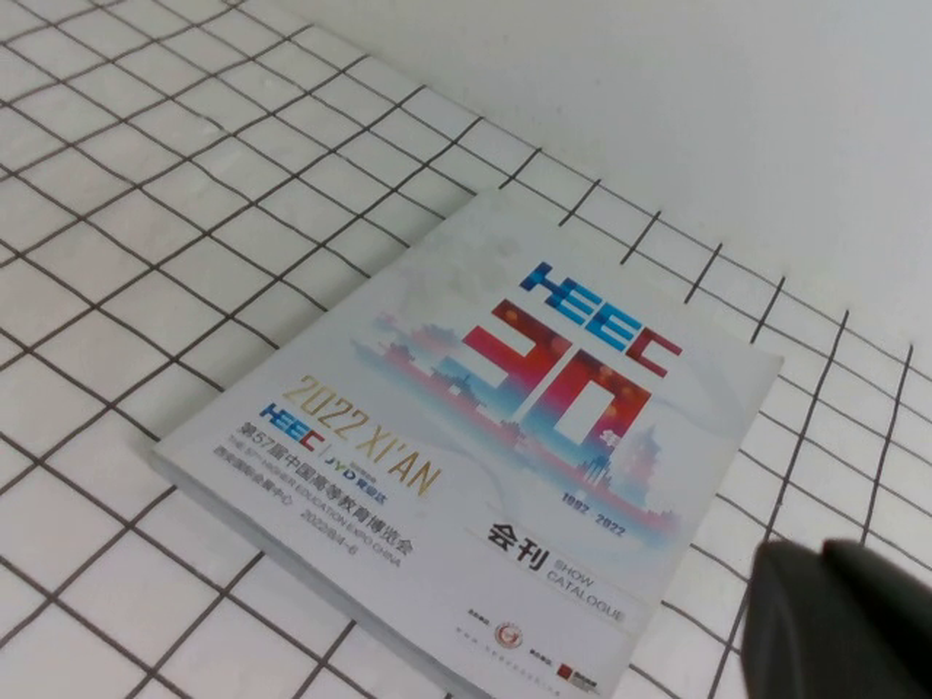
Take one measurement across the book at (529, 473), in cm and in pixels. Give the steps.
Physical size ≈ 21.7 cm
Endpoints: (300, 335), (677, 563)
Size in the image = √((677 − 300)² + (563 − 335)²) = 441 px
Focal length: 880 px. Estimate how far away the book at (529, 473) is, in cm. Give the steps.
Distance from the camera = focal length × physical size / size in the image = 880 × 21.7 / 441 = 43.3 cm
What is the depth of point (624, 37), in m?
0.57
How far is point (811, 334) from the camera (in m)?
0.59
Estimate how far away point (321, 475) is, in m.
0.40
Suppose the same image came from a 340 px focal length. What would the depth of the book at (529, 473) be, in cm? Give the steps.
Distance from the camera = focal length × physical size / size in the image = 340 × 21.7 / 441 = 16.7 cm
